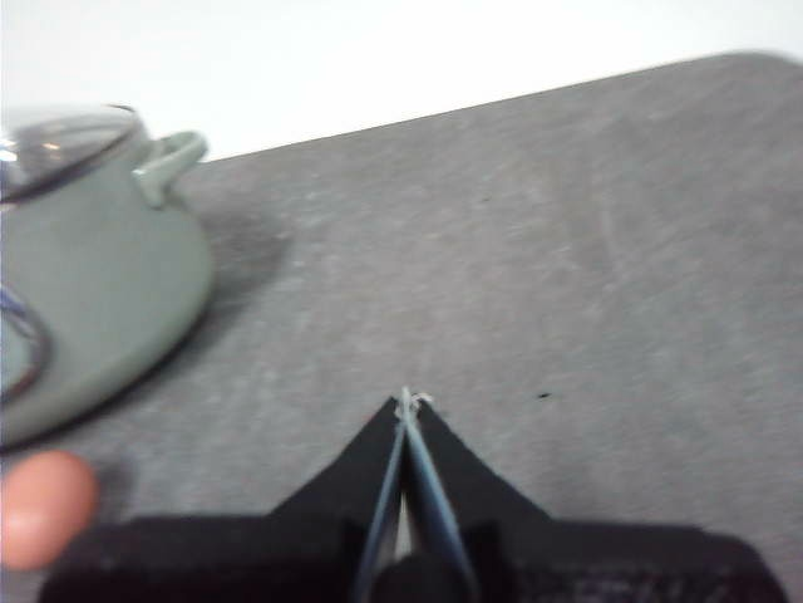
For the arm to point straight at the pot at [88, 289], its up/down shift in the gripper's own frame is 3.4 cm down.
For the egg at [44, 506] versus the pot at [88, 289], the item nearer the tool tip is the egg.
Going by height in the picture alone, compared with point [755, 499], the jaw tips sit higher.
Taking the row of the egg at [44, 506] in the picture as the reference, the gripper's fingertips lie above it.
